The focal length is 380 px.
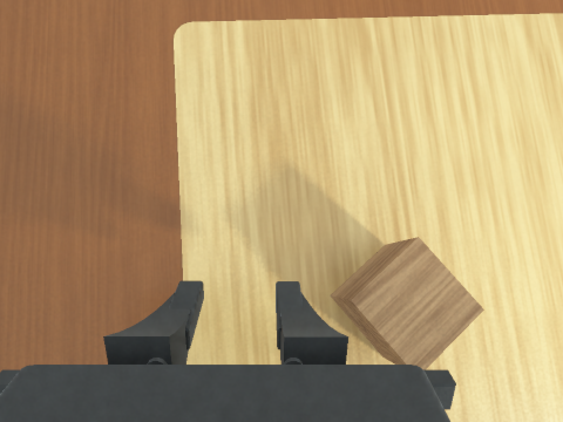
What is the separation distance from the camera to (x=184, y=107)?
0.188 metres

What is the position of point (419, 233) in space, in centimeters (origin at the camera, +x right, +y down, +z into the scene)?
(6.7, 1.1, 18.8)

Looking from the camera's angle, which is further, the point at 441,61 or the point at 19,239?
the point at 441,61

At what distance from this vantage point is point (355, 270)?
18.2 cm

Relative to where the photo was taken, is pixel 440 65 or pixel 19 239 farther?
pixel 440 65

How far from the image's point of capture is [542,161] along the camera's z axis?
0.659 feet

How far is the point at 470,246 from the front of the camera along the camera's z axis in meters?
0.189

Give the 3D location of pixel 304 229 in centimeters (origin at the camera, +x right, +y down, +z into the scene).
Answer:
(1.1, 0.9, 18.3)

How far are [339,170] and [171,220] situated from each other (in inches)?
3.33

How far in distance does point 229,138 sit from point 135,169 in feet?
0.154

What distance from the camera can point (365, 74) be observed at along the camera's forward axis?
200 mm

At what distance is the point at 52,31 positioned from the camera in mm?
189

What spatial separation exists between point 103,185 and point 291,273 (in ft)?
0.319

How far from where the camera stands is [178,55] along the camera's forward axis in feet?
0.631

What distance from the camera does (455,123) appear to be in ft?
0.656

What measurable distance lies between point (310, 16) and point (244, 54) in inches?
1.64
